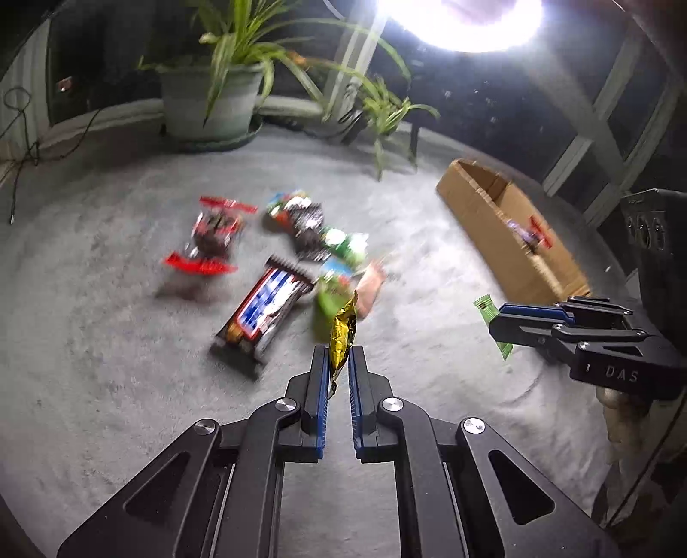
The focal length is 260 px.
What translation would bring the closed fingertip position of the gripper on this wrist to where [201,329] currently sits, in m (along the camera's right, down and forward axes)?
(-0.092, -0.005, 0.029)

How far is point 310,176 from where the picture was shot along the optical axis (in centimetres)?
29.9

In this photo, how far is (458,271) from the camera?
0.276m

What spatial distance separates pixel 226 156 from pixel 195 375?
0.264 meters

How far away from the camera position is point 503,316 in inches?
5.75

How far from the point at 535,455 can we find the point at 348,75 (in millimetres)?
606

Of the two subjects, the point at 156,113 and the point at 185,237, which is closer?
the point at 185,237

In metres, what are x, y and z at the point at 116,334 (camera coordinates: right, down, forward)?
(-0.155, 0.035, 0.134)

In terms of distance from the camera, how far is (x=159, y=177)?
23.1 cm

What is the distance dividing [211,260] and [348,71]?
29.8 centimetres

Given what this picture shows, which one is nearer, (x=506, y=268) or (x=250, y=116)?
(x=506, y=268)

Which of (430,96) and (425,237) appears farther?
(430,96)

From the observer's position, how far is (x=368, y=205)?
296 millimetres

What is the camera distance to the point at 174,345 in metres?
0.147

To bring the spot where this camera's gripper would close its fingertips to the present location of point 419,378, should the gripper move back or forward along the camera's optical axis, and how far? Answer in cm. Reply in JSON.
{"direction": "forward", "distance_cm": 5.5}

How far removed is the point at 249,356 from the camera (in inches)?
6.33

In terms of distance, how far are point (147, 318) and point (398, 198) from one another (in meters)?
0.309

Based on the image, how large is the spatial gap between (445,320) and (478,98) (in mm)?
604

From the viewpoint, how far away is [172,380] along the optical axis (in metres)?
0.134

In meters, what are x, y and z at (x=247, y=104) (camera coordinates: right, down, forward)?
(-0.115, -0.229, 0.265)

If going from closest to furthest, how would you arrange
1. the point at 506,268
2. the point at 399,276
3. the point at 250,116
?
1. the point at 399,276
2. the point at 506,268
3. the point at 250,116

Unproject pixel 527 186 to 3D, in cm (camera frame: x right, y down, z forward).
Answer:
(64.4, -33.6, 68.9)

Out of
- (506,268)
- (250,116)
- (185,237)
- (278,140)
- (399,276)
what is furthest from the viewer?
(278,140)

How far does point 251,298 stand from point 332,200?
163 millimetres

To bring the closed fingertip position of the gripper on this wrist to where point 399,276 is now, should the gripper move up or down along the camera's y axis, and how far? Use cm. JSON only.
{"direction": "up", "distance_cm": 4.3}

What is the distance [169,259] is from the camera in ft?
0.516

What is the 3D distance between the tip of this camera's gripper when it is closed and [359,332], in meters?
0.066
